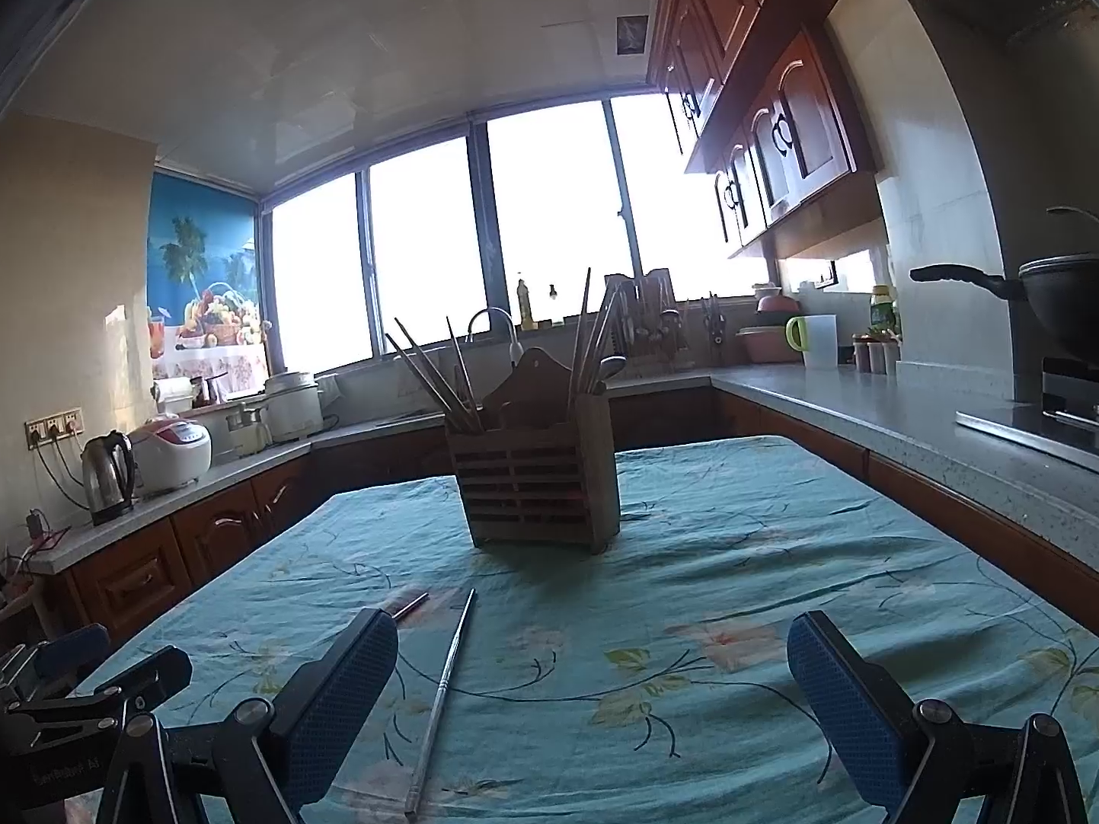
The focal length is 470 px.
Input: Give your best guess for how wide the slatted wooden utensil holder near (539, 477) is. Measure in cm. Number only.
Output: 15.6
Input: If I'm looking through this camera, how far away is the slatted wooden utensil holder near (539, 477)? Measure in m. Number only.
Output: 0.411
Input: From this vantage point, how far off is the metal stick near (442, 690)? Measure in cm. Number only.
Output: 24.2
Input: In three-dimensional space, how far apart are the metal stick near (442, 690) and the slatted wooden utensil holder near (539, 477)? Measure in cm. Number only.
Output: 21.3
